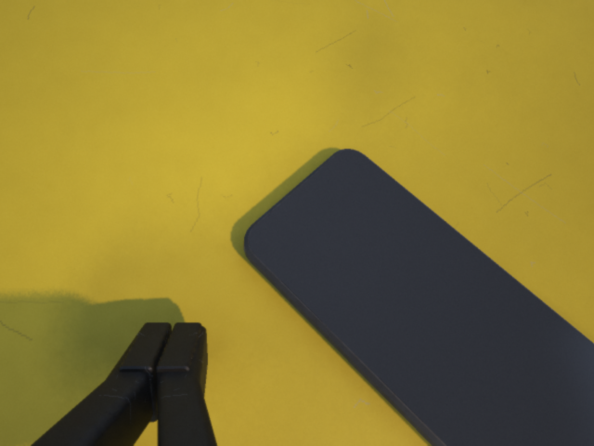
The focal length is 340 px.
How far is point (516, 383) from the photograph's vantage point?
13.5 centimetres

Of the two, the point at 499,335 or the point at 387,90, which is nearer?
the point at 499,335

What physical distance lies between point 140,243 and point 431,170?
0.469 feet

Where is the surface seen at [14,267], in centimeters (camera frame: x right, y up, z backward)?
(-11.0, -1.7, -12.6)

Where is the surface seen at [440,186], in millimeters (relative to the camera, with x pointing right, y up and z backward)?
(70, 18, -176)

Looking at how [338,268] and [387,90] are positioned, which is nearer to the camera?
[338,268]

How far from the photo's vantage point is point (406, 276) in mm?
144

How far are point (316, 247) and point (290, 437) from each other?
69 mm

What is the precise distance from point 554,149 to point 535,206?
43mm

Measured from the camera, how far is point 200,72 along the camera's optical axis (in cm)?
18.1

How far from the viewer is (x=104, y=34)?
18.1 cm

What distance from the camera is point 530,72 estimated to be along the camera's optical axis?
22.3 cm

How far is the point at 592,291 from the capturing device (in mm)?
166

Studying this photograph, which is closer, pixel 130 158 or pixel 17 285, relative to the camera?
pixel 17 285

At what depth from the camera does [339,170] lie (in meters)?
0.160

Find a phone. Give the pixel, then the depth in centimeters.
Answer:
(437, 318), 14.0 centimeters

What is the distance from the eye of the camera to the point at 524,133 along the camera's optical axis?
0.201 metres

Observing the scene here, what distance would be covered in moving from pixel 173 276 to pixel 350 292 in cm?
7.1
